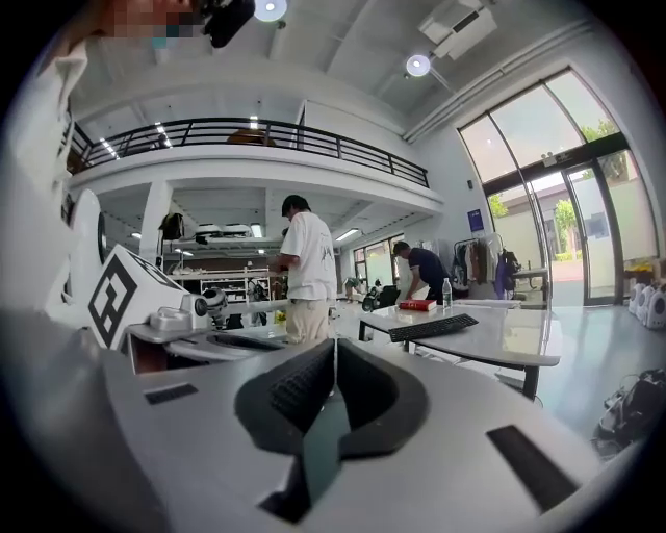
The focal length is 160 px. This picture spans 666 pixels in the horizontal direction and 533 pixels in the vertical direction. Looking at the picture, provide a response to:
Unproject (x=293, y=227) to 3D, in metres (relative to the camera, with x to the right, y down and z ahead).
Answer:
(-0.282, -0.243, 1.043)

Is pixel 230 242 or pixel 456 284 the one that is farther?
pixel 456 284

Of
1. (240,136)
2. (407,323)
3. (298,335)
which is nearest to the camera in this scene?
(407,323)

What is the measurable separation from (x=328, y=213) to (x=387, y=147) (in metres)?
2.256

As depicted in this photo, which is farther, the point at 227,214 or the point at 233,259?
the point at 233,259

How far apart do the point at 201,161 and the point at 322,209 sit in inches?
101.70

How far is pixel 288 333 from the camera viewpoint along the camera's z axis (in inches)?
42.16

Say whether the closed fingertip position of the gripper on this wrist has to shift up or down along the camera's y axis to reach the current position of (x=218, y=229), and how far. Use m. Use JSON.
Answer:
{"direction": "up", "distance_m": 0.473}

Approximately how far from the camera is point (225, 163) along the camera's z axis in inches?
65.73

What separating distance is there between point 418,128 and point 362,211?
295.9 cm

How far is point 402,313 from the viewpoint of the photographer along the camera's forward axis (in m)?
1.093

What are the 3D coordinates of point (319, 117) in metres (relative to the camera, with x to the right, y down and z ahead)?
(-0.320, -3.073, 2.602)

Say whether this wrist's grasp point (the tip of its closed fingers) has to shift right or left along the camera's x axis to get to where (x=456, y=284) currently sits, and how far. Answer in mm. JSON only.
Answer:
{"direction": "right", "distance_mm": 2539}

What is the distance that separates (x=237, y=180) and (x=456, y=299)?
14.630 feet

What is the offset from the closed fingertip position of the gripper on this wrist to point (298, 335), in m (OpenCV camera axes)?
(-0.254, 0.461, 0.927)

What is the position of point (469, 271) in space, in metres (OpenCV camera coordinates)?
(2.645, 0.164, 2.535)

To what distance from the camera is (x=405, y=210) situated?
3932 mm

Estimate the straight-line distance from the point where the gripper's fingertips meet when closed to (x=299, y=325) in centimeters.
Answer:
104.1

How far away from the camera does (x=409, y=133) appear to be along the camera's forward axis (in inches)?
132.70

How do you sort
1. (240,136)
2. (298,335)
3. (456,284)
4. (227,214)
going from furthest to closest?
(227,214)
(456,284)
(240,136)
(298,335)

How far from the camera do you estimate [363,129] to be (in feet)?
9.897

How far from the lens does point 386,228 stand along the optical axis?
5.161 m

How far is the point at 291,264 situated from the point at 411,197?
3.000 meters

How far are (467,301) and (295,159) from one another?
3673mm

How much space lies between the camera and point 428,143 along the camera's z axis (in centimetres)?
341.3

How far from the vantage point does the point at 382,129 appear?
3283 mm

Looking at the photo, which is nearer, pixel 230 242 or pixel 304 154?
pixel 230 242
